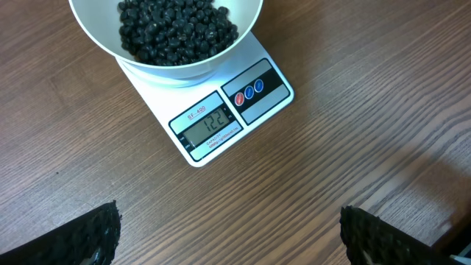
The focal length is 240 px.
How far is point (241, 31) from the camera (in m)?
0.227
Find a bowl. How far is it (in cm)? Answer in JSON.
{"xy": [96, 12], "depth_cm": 21.8}
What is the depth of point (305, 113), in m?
0.304
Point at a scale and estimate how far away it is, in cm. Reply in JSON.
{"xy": [211, 107], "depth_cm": 27.3}
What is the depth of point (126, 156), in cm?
27.7
